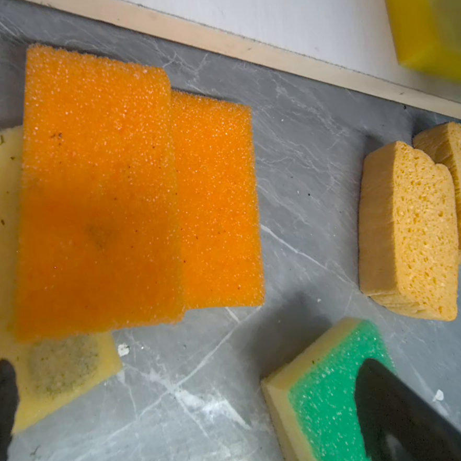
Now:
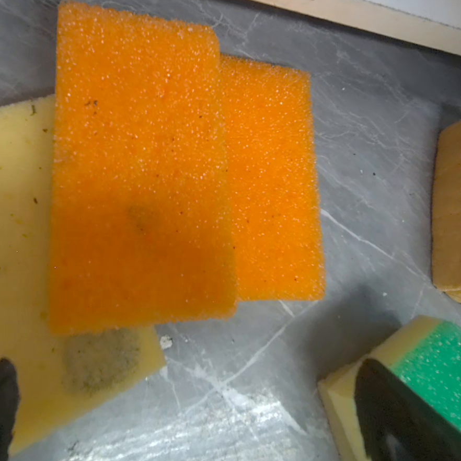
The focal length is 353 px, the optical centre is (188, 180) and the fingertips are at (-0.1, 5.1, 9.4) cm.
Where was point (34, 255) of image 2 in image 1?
[0, 272]
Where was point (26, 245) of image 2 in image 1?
out of view
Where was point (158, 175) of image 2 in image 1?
[116, 198]
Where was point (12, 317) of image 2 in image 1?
out of view
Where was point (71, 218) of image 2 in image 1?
[36, 237]
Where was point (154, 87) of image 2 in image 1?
[112, 121]
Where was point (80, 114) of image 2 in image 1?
[46, 145]
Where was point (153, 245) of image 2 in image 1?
[111, 260]
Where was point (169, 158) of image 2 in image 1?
[125, 183]
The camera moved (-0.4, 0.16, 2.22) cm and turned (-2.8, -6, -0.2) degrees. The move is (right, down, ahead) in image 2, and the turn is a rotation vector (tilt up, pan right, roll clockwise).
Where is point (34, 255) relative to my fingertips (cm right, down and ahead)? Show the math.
In image 1: (0, 272)
Lens distortion: small
Corrected for the turn = (0, 272) rotated by (2.8, 6, 0.2) degrees = (47, 249)
Disparity in x = 47 - 34 = 13 px
Pixels from centre = 47 - 188 = -141 px
Depth = (focal length · move right - pixels from centre · move ahead) / disparity = (353 · (-0.4) - (-141) · 2.22) / 13 = (-141.2 - (-313.02)) / 13 = 171.82 / 13 = 13.2 cm
Right of the camera ≈ -5.8 cm
Down from the camera ≈ 2.6 cm
From the fingertips = (right, down, depth) - fingertips = (-5.8, 2.6, 13.2) - (-0.1, 5.1, 9.4) = (-5.7, -2.5, 3.8) cm
Between the fingers? no
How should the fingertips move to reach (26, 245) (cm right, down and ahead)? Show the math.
In image 1: out of view, so can't triangulate
Estimated depth ≈ 13.4 cm
Right of the camera ≈ -6.1 cm
Down from the camera ≈ 2.3 cm
From the fingertips = (right, down, depth) - fingertips = (-6.1, 2.3, 13.4) - (-0.1, 5.1, 9.4) = (-6.0, -2.8, 4.0) cm
Between the fingers? no
